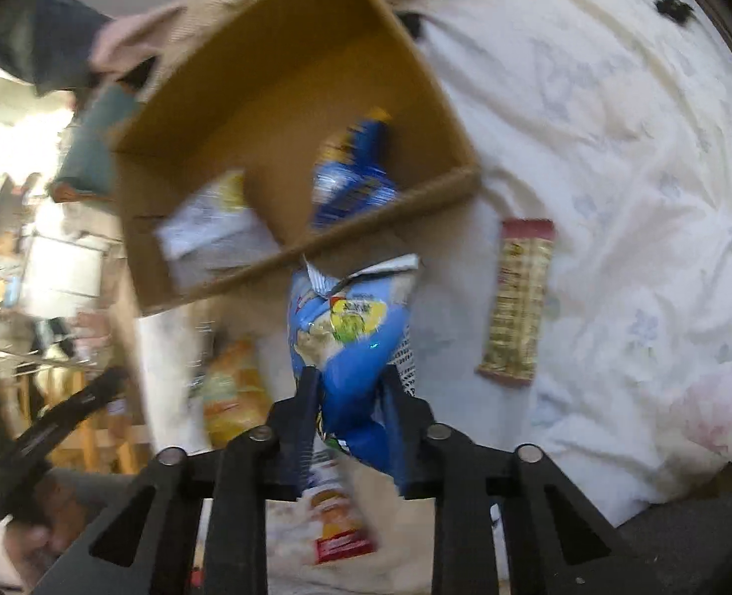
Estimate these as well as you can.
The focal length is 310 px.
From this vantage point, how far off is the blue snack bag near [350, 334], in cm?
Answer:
Somewhere near 11.7cm.
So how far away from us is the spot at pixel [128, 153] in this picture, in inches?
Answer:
8.8in from the camera.
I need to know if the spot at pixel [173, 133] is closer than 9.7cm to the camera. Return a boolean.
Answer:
false
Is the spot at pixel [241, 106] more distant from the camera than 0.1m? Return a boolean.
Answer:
true
